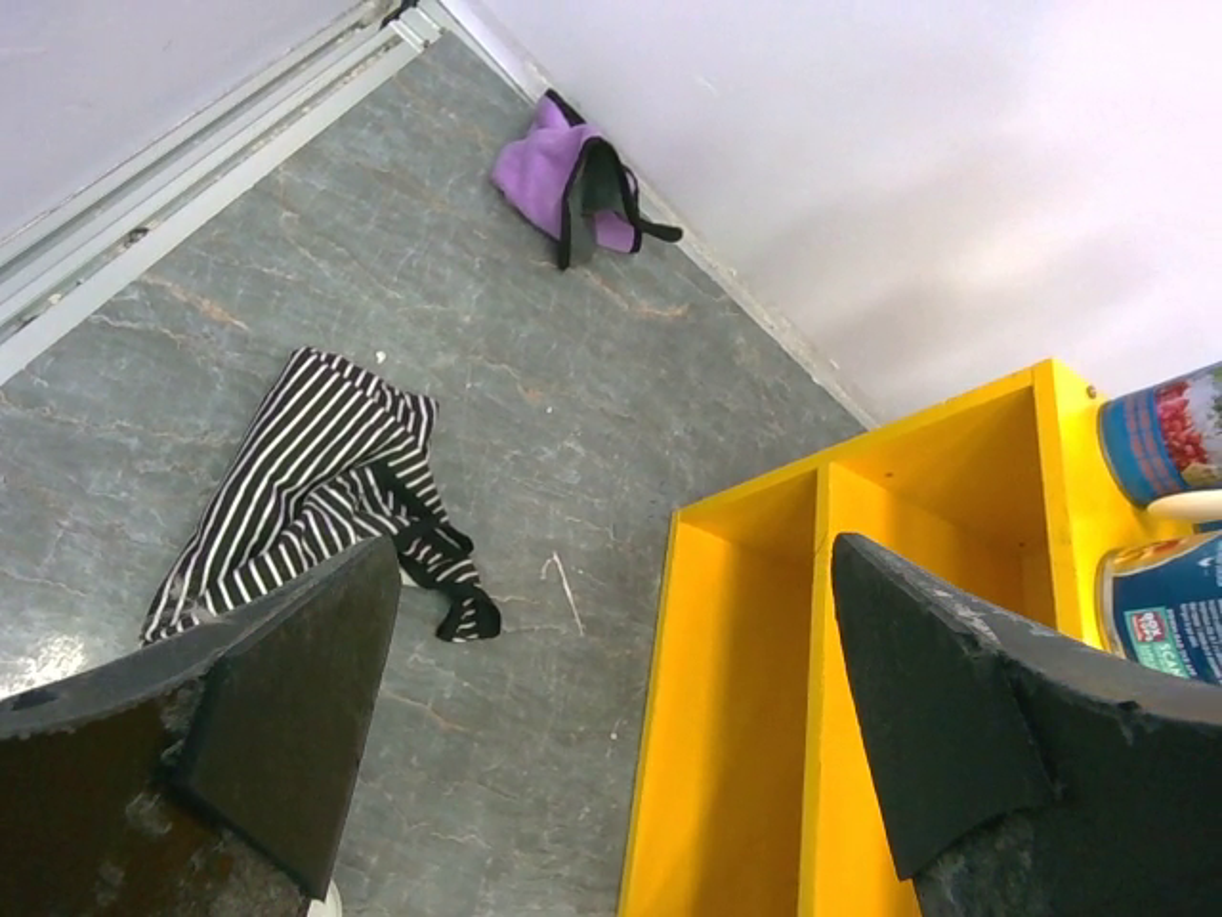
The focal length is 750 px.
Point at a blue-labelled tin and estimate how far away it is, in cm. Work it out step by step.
Position in the image: (1159, 434)
Edge pixels: (1157, 387), (1183, 490)
Size in pixels = √((1183 - 1157)² + (490 - 387)²) = 106 px
Actual size ≈ 5.5 cm
Depth = focal length · actual size / size in pixels = 750 · 5.5 / 106 = 38.9 cm
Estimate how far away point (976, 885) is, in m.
0.090
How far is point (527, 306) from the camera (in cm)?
65.2
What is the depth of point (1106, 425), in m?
0.400
